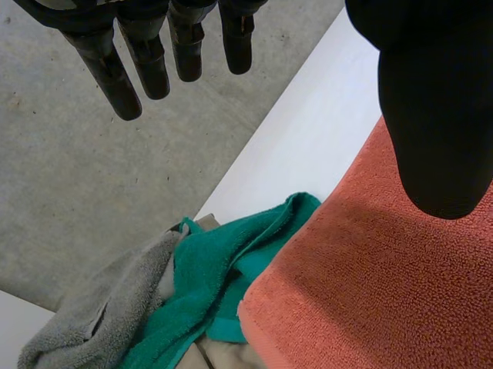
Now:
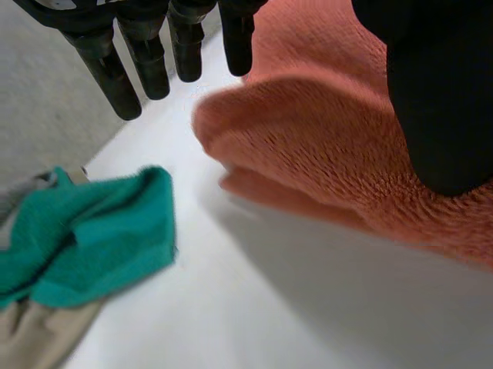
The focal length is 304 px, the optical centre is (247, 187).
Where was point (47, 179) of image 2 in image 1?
[179, 230]
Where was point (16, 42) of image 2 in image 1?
[134, 121]
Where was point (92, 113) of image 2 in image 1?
[195, 169]
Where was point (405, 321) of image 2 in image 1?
out of view
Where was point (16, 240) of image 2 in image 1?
[181, 284]
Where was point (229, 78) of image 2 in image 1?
[338, 104]
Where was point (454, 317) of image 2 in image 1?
out of view
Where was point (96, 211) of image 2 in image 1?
[255, 243]
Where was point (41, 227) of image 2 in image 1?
[206, 267]
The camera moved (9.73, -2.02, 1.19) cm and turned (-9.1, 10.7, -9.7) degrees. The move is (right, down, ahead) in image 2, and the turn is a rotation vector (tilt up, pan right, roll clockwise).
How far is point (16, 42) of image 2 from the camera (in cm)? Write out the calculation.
Same point in image 1: (134, 121)
Lens distortion: small
With the camera's turn undone = (134, 121) rotated by (9.1, -10.7, 9.7) degrees = (75, 33)
Shift in x = 75 - 16 = 59 px
Pixels from centre = 75 - 247 = -172 px
Depth = (focal length · move right - pixels from centre · move ahead) / shift = (304 · 9.73 - (-172) · 1.19) / 59 = (2957.92 - (-204.68)) / 59 = 3162.6 / 59 = 53.6 cm
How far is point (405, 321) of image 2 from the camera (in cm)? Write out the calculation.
Same point in image 1: out of view, so can't triangulate
Depth by eye ≈ 13.0 cm
